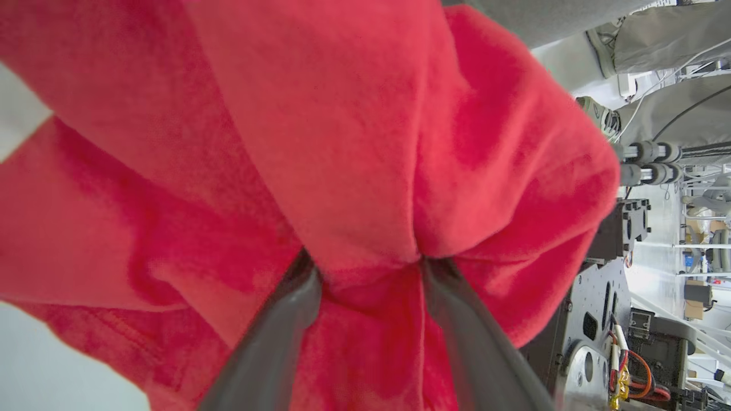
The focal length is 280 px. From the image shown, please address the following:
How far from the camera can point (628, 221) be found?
0.243 metres

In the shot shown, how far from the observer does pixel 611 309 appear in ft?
1.045

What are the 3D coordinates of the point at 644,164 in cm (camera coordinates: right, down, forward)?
(24.0, -4.7, 22.7)

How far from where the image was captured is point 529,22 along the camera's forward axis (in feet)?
0.630

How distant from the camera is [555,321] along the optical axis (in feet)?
0.771

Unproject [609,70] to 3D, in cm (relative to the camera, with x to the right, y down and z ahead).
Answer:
(57.8, -35.0, 62.6)

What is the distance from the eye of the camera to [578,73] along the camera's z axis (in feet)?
1.859

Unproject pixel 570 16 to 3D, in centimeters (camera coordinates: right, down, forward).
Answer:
(14.3, -14.2, 18.5)

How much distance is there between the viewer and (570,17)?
18.6cm

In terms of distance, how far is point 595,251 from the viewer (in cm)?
24.3

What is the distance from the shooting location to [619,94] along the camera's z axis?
69.8cm

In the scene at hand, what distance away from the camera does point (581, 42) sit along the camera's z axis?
0.576 meters
